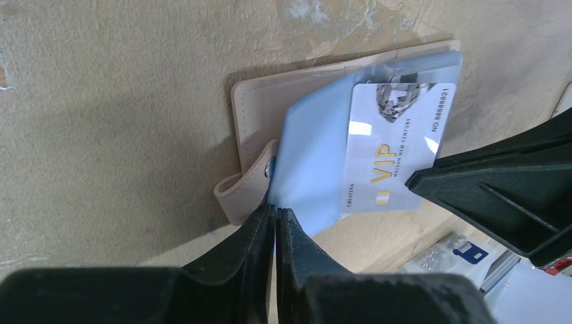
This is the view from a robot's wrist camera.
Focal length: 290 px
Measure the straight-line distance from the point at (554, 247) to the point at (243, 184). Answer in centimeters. 17.9 cm
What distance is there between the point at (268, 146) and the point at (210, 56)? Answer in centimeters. 4.5 cm
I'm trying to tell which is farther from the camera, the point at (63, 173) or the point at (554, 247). the point at (554, 247)
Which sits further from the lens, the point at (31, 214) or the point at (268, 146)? the point at (268, 146)
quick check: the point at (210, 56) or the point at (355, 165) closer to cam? the point at (210, 56)
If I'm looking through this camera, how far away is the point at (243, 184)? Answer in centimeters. 12.8 cm
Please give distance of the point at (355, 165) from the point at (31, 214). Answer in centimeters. 14.3 cm
